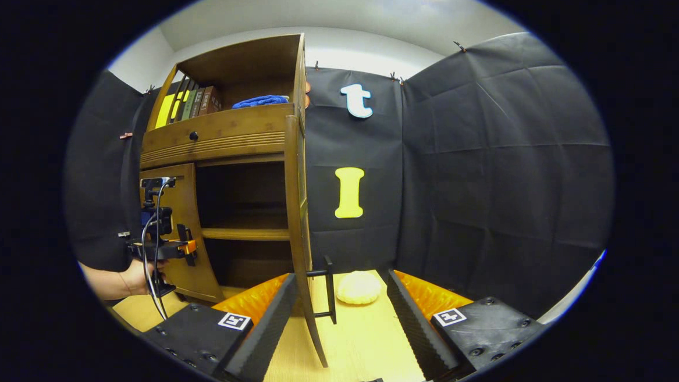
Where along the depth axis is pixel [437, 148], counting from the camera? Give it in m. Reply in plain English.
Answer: Pixel [437, 148] lies at roughly 0.87 meters from the camera.
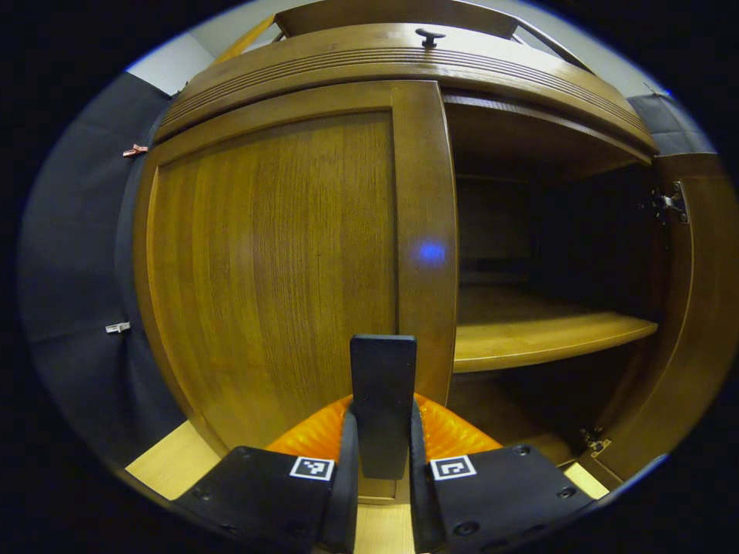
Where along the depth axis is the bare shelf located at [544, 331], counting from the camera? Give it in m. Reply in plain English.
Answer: The bare shelf located at [544, 331] lies at roughly 0.18 meters from the camera.
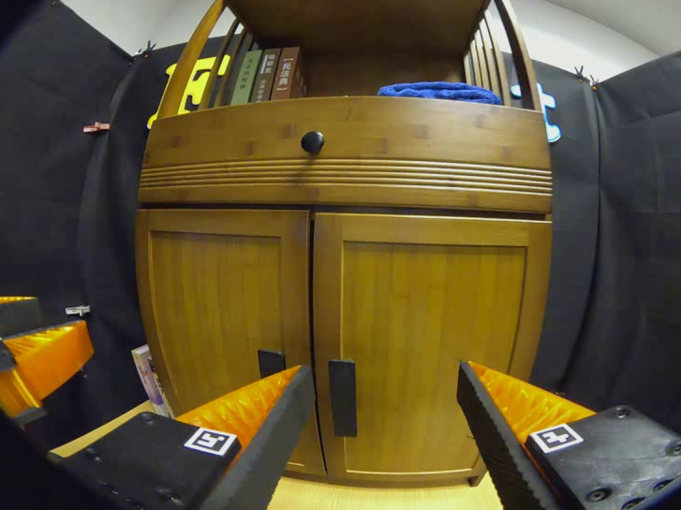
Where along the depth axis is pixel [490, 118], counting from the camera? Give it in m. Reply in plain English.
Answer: Pixel [490, 118] lies at roughly 0.29 meters from the camera.
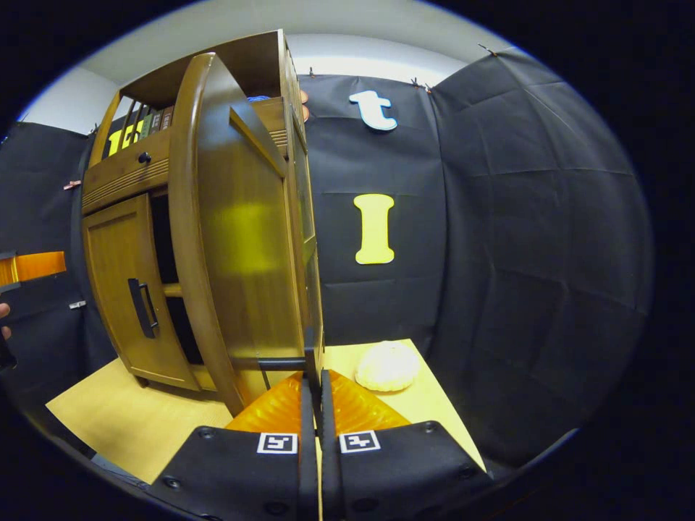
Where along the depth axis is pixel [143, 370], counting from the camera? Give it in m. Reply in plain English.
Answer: Pixel [143, 370] lies at roughly 0.35 meters from the camera.
